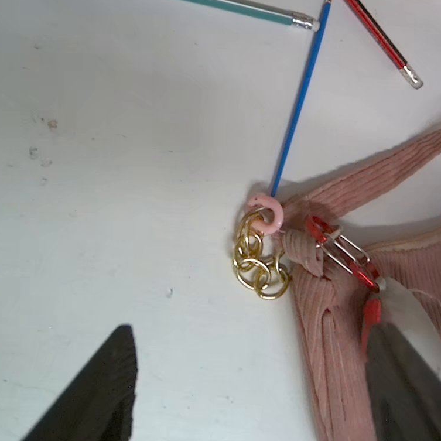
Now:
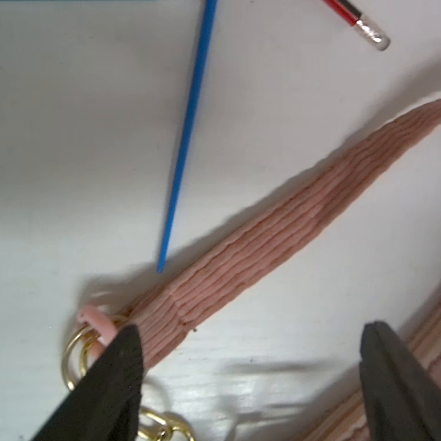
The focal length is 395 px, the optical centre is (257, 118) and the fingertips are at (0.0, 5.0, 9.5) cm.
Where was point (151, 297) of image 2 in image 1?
[294, 200]
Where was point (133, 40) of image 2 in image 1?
[273, 46]
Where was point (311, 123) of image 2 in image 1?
[374, 122]
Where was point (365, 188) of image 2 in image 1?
[425, 163]
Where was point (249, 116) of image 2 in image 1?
[336, 108]
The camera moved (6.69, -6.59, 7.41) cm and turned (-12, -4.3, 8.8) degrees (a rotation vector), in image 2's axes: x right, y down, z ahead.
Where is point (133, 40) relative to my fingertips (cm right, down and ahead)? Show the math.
Same point in image 1: (273, 46)
Lens distortion: small
Without the rotation = (273, 46) rotated by (12, 4.3, -8.8) degrees = (286, -49)
Shift in x = 286 - 133 = 153 px
Pixels from centre = 286 - 257 = 29 px
Depth = (focal length * move right - pixels from centre * move ahead) / shift = (395 * 6.69 - 29 * 7.41) / 153 = (2642.55 - 214.89) / 153 = 2427.66 / 153 = 15.9 cm
Right of the camera ~ -4.9 cm
Down from the camera ~ -2.9 cm
Offset = (right, down, depth) - fingertips = (-4.9, -2.9, 15.9) - (0.0, 5.0, 9.5) = (-4.9, -7.9, 6.4) cm
If I closed now, would that point be between the fingertips? no
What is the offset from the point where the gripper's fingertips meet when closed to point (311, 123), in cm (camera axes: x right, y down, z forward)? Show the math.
Same point in image 1: (374, 122)
Lens distortion: small
Without the rotation = (374, 122) rotated by (12, 4.3, -8.8) degrees = (403, 16)
Shift in y = 16 - 123 = -107 px
Pixels from centre = 16 - 118 = -102 px
Depth = (focal length * move down - pixels from centre * move ahead) / shift = (395 * (-6.59) - (-102) * 7.41) / (-107) = (-2603.05 - (-755.82)) / (-107) = -1847.23 / (-107) = 17.3 cm
Right of the camera = (x - centre x) * depth / focal length = (311 - 257) * 17.3 / 395 = 2.4 cm
Down from the camera = (y - centre y) * depth / focal length = (123 - 118) * 17.3 / 395 = 0.2 cm
Offset = (right, down, depth) - fingertips = (2.4, 0.2, 17.3) - (0.0, 5.0, 9.5) = (2.4, -4.8, 7.8) cm
If I closed now, would that point be between the fingertips? no
